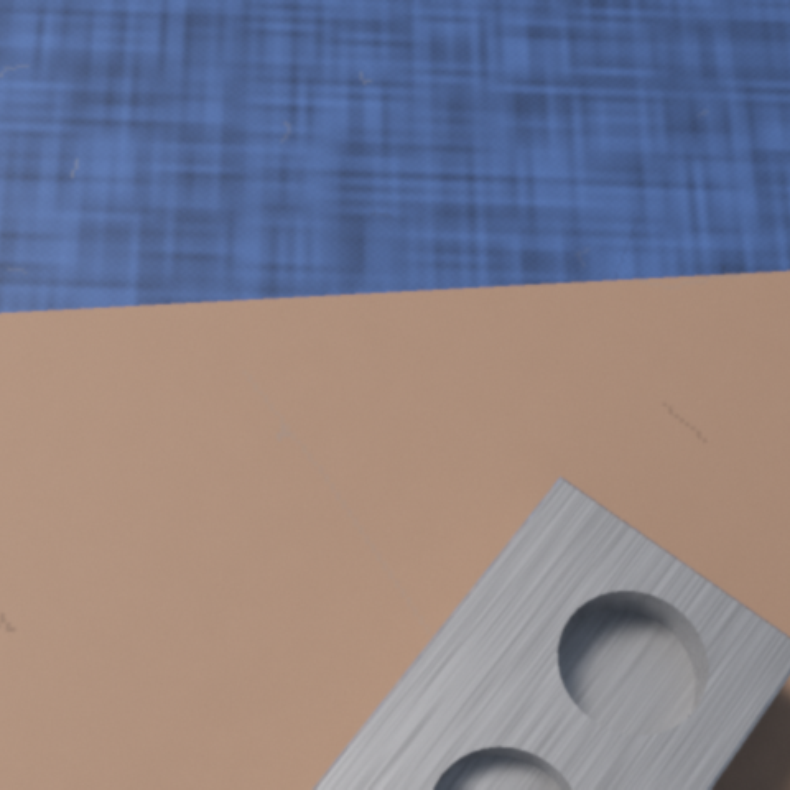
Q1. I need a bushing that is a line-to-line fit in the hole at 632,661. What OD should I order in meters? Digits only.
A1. 0.020

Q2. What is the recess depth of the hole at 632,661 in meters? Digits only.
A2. 0.007

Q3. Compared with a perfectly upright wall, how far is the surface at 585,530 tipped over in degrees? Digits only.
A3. 90

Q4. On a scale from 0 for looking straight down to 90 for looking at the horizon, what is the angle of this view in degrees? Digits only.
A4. 27

